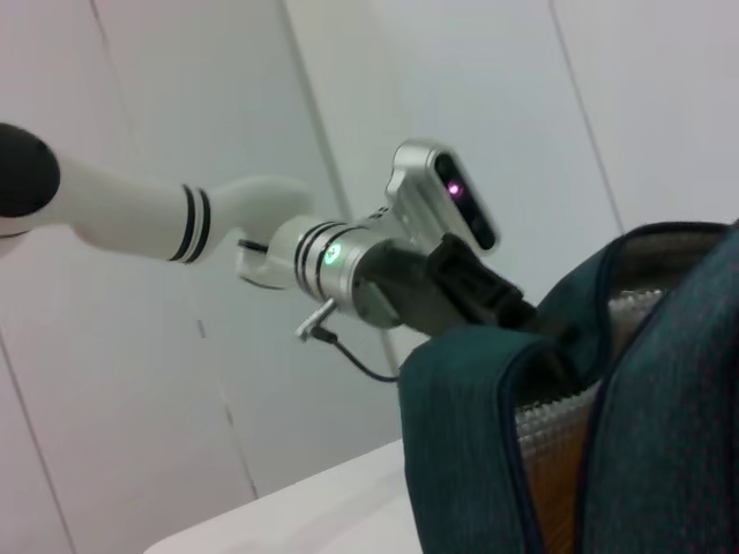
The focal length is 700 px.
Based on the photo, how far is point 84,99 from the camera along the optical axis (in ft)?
4.54

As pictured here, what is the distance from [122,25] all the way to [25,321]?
24.19 inches

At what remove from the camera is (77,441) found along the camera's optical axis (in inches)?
51.79

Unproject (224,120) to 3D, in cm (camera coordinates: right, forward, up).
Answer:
(-31.4, 143.9, 32.6)

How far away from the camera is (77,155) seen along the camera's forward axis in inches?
53.93

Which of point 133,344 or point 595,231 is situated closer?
point 595,231

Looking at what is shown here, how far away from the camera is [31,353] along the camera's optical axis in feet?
4.32

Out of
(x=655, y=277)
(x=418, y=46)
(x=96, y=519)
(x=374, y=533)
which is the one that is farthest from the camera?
(x=96, y=519)

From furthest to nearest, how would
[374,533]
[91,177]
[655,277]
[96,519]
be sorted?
[96,519] > [374,533] > [91,177] > [655,277]

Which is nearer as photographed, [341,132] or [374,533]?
[374,533]

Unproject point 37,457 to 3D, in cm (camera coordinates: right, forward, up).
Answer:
(-62.5, 129.9, -32.8)

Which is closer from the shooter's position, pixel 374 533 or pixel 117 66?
pixel 374 533

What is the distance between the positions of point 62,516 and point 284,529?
91.8 cm

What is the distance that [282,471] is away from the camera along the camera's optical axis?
139.9 cm

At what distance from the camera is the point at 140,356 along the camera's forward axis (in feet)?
4.45

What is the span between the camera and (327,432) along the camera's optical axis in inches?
56.41

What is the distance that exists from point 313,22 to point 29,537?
107.7cm

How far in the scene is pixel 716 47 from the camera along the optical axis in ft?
1.91

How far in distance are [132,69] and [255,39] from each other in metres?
0.26

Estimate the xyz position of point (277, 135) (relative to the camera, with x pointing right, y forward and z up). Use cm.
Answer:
(-20.8, 145.8, 30.0)

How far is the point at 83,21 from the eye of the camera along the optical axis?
1403mm

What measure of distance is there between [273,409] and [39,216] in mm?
1065

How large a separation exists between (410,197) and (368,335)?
109.3 cm
